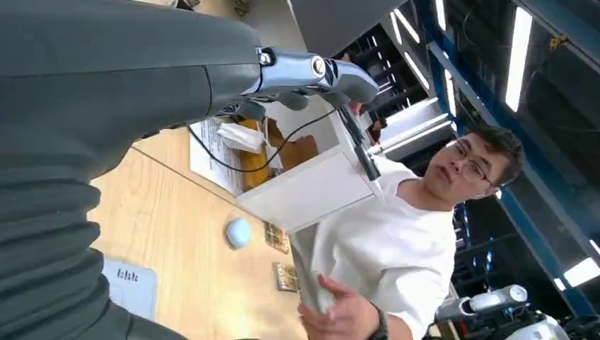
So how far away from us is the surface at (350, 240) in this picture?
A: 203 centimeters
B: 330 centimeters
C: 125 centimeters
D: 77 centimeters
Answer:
D
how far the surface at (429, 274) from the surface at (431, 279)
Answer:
1 centimeter
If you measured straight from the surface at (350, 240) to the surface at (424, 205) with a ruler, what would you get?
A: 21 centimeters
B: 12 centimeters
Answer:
A
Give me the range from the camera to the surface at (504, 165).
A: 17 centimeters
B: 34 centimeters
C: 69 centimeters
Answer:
C
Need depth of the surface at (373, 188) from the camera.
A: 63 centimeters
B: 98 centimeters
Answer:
A
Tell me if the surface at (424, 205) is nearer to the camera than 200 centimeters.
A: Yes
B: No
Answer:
A
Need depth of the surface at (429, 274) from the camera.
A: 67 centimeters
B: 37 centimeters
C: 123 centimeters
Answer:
A
